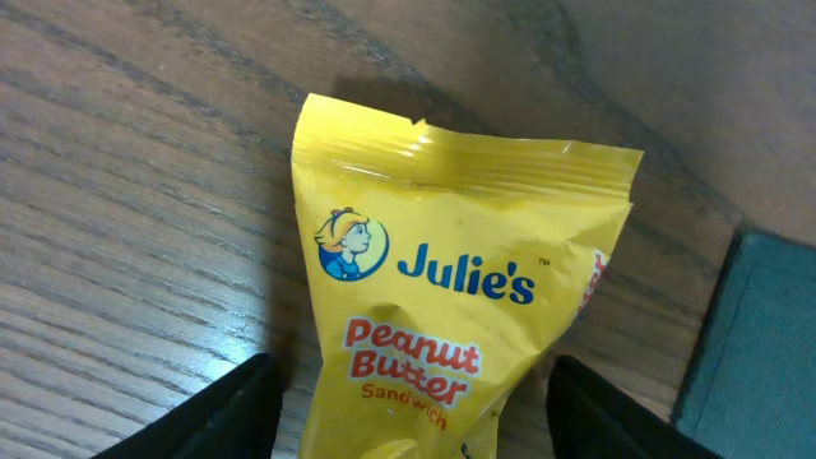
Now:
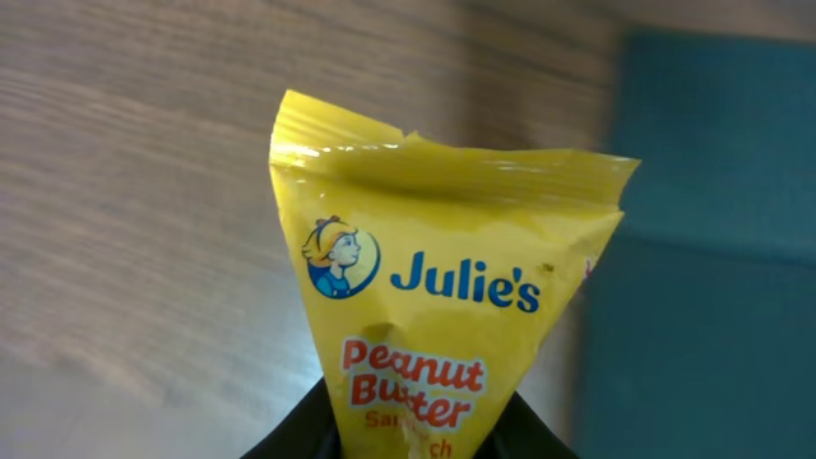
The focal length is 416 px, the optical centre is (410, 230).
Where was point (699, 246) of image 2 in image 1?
out of view
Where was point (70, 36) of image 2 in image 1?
out of view
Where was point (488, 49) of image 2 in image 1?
hidden
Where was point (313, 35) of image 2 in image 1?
[221, 149]
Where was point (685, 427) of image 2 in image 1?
out of view
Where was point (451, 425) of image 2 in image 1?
moved
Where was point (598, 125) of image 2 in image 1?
[673, 369]
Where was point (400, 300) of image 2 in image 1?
moved
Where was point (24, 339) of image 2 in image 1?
out of view
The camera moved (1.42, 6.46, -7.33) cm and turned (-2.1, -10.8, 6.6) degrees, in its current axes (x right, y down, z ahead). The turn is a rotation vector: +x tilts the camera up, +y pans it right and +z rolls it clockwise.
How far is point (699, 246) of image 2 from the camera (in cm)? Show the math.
Same point in image 1: out of view, so can't triangulate
Estimated depth ≈ 16.6 cm
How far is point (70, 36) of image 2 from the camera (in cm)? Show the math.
Same point in image 1: out of view, so can't triangulate
Estimated depth ≈ 18.9 cm
